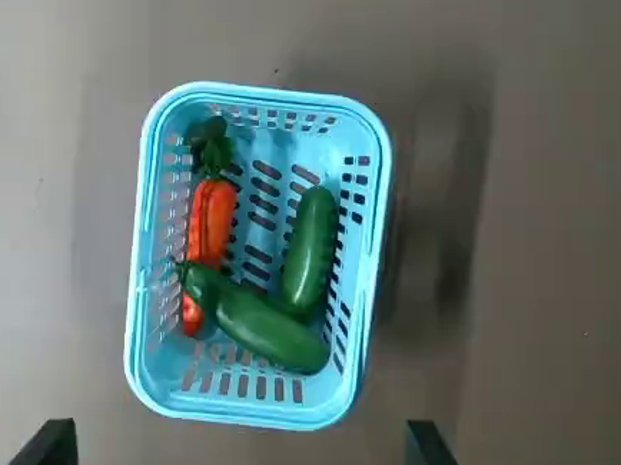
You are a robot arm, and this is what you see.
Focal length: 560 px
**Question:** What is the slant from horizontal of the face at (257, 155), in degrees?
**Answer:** 3°

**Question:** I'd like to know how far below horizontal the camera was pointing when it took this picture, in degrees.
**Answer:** 82°

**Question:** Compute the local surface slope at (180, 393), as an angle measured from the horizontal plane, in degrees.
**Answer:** 84°

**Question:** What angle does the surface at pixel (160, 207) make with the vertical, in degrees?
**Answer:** 6°

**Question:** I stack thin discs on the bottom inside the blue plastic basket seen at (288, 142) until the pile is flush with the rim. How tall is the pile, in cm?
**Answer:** 16 cm

